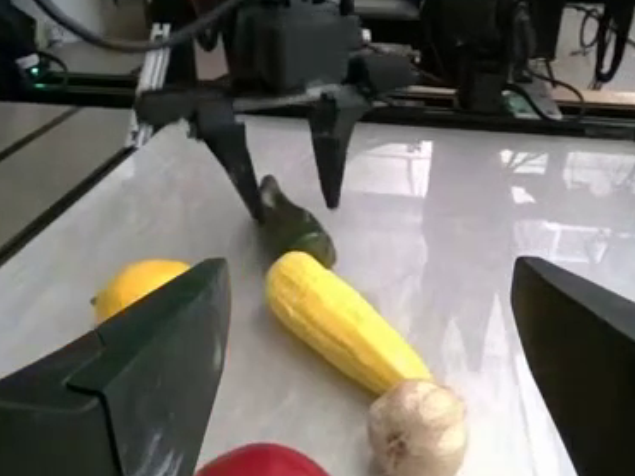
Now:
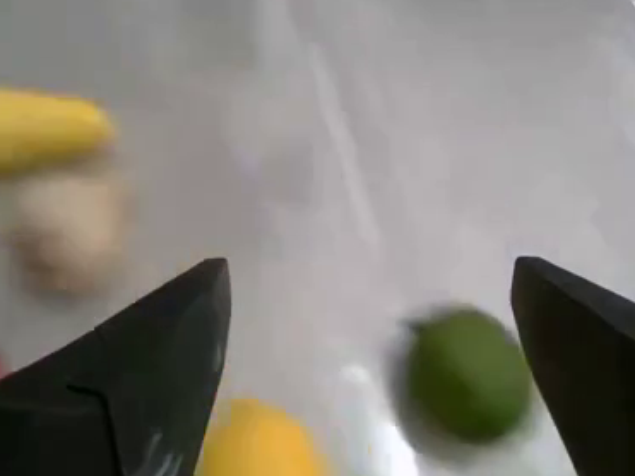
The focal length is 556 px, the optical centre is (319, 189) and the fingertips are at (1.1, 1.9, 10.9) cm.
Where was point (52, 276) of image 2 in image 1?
[407, 474]
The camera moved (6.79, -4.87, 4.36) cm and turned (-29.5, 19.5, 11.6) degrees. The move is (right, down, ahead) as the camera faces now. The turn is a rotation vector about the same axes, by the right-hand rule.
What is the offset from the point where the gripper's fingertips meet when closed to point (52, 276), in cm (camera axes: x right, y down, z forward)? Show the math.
Same point in image 1: (407, 474)
Lens distortion: small
With the camera's turn undone = (407, 474) rotated by (29.5, -19.5, -11.6) degrees = (236, 163)
Disparity in x = 236 - 52 = 184 px
Pixels from centre = 236 - 319 = -83 px
Depth = (focal length * move right - pixels from centre * move ahead) / disparity = (556 * 6.79 - (-83) * 4.36) / 184 = (3775.24 - (-361.88)) / 184 = 4137.12 / 184 = 22.5 cm
Right of the camera = (x - centre x) * depth / focal length = (52 - 319) * 22.5 / 556 = -10.8 cm
Down from the camera = (y - centre y) * depth / focal length = (276 - 189) * 22.5 / 556 = 3.5 cm
Offset = (right, down, depth) - fingertips = (-10.8, 3.5, 22.5) - (1.1, 1.9, 10.9) = (-11.9, 1.6, 11.6) cm
Between the fingers? no
